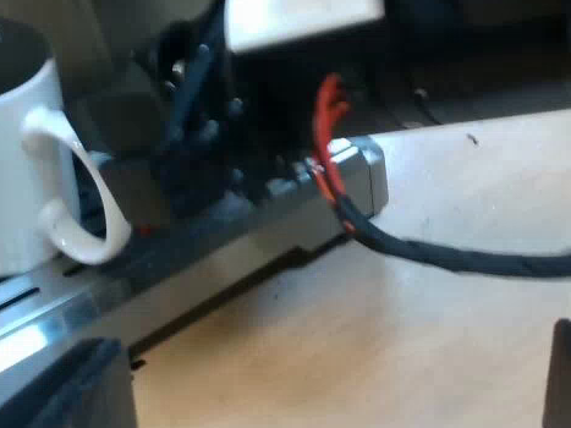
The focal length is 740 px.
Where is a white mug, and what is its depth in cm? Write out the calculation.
Pixel: (4, 214)
Opposite edges: (0, 43), (29, 269)
Size in the image = √((29 - 0)² + (269 - 43)²) = 228 px
True size ≈ 10.5 cm
Distance from the camera = focal length × true size / size in the image = 740 × 10.5 / 228 = 34.1 cm
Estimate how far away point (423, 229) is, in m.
0.492
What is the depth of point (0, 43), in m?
0.322
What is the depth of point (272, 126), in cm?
23.2
